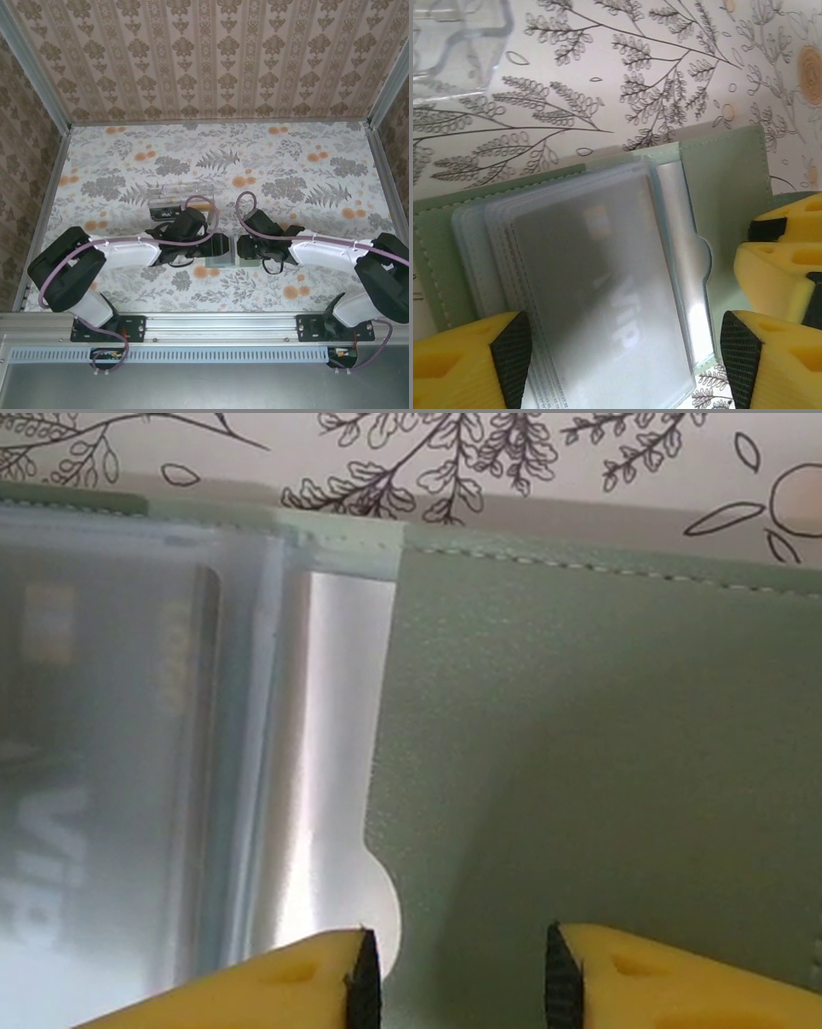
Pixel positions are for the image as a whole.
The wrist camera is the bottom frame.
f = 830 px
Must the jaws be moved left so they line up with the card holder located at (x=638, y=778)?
no
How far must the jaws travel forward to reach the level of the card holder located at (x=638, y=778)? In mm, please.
12
